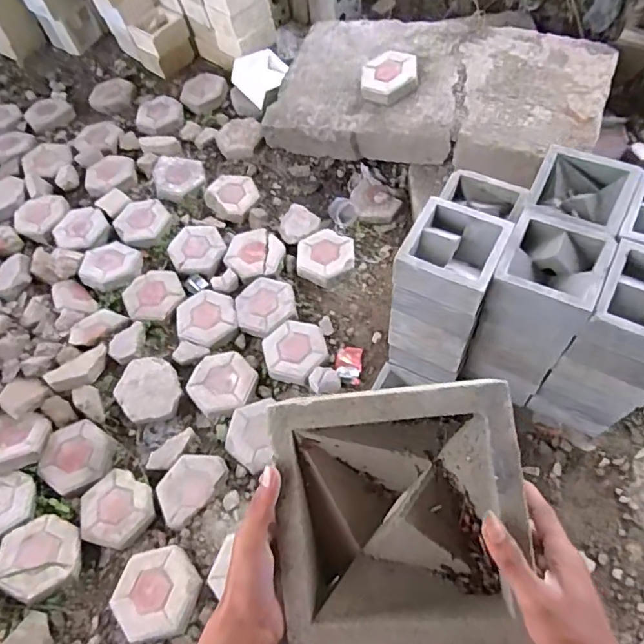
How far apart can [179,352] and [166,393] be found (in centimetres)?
14.6

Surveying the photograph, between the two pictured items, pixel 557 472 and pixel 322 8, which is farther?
pixel 322 8

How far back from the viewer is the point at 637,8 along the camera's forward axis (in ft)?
6.141

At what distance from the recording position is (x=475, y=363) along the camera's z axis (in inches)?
55.48

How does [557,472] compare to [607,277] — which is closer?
[607,277]

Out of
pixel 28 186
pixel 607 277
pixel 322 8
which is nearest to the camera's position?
pixel 607 277

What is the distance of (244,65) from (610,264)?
1814 mm

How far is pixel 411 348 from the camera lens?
1321mm

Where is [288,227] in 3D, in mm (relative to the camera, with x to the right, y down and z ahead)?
(-121, -345, 1855)

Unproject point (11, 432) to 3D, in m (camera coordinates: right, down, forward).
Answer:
(-0.923, 0.327, 1.511)

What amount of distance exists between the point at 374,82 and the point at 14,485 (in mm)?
1736

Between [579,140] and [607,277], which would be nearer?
[607,277]

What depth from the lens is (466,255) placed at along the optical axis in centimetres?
114.2

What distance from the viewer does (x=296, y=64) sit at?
6.913 feet

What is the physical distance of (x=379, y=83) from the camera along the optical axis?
1.833 metres

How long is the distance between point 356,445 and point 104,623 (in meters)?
1.209

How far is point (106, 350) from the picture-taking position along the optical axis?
1.679 meters

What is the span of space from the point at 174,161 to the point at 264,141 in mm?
377

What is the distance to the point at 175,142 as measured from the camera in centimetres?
216.9

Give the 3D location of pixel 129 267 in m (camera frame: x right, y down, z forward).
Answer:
(-0.698, -0.198, 1.843)

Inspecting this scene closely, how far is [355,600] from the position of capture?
426 millimetres

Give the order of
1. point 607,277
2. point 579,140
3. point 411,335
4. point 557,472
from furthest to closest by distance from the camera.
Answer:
point 579,140 > point 557,472 > point 411,335 > point 607,277

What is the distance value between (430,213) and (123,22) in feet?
6.855
